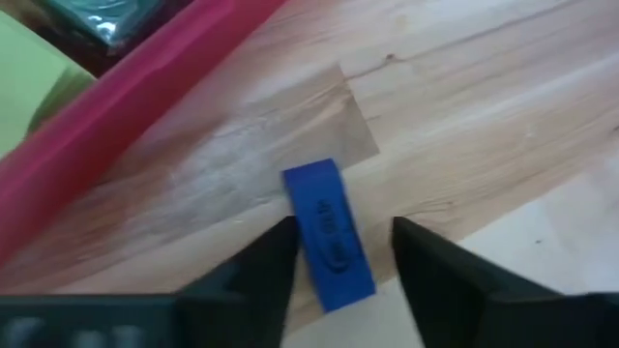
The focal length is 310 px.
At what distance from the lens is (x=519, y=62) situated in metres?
0.12

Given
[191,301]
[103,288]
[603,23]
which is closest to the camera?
[191,301]

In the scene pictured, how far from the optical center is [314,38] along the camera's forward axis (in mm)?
108

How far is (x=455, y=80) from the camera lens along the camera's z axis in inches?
4.53

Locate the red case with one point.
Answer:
[126,106]

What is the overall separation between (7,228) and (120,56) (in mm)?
53

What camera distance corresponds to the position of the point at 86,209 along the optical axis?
0.09 metres

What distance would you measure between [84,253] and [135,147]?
0.104 ft

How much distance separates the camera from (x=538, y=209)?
113 mm

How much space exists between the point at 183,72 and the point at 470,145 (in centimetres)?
9.8

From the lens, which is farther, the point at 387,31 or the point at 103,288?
the point at 387,31

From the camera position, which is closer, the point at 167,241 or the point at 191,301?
the point at 191,301

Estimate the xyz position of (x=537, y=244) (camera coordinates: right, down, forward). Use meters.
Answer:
(0.080, 0.024, 0.110)

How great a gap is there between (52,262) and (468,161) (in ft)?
0.43

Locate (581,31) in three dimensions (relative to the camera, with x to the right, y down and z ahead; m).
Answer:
(0.112, -0.061, 0.129)

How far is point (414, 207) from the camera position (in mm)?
105

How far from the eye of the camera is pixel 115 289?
3.37 inches

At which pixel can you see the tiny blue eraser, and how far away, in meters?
(328, 233), 0.091 meters

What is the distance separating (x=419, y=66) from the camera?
11.3 cm
